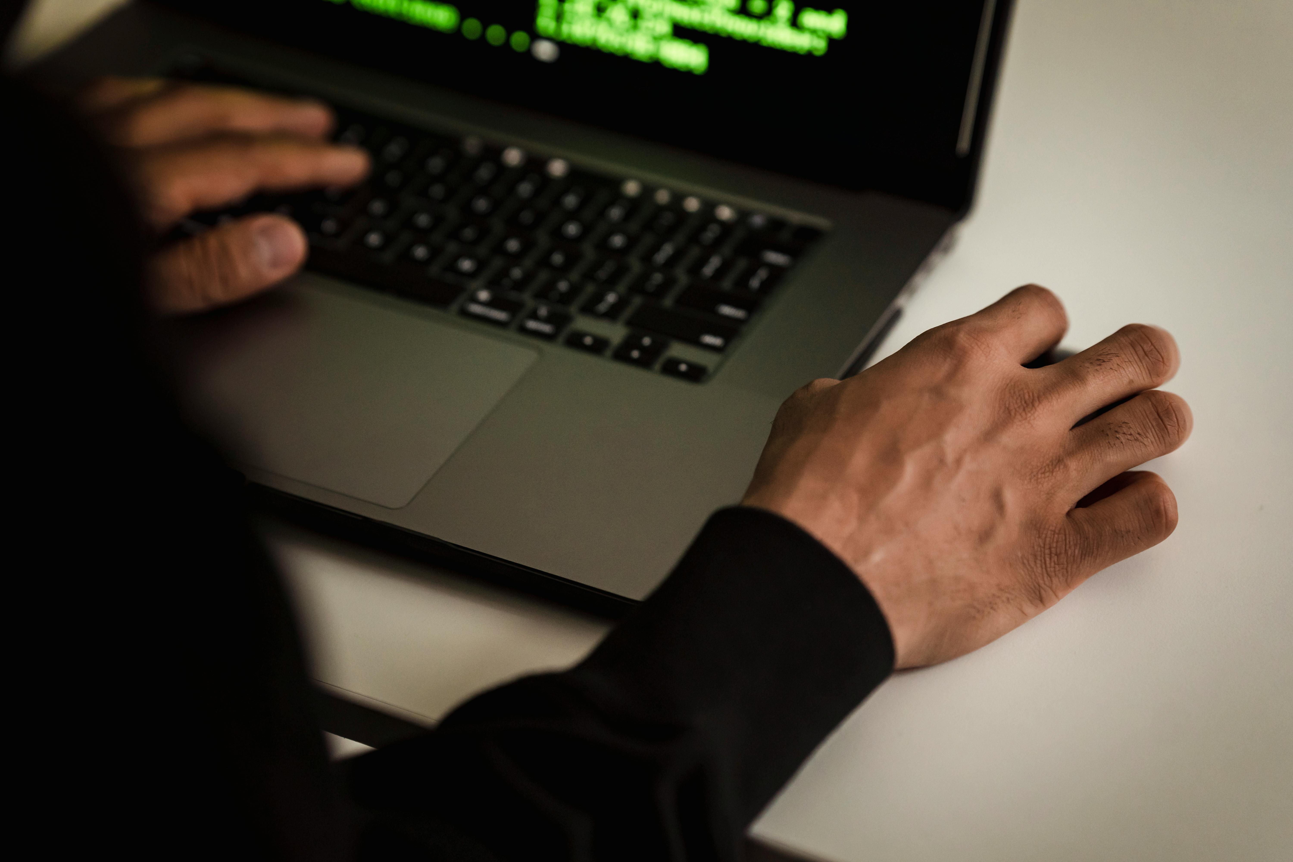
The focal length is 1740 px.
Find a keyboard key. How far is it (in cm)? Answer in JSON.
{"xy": [683, 327], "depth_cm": 64.8}
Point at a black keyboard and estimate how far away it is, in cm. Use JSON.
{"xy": [543, 247], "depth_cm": 68.4}
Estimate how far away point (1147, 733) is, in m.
0.54
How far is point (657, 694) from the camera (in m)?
0.51
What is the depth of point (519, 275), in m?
0.67
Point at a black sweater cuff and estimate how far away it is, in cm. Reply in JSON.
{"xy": [749, 649], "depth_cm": 51.6}
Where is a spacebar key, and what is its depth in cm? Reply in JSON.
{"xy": [384, 275], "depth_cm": 68.2}
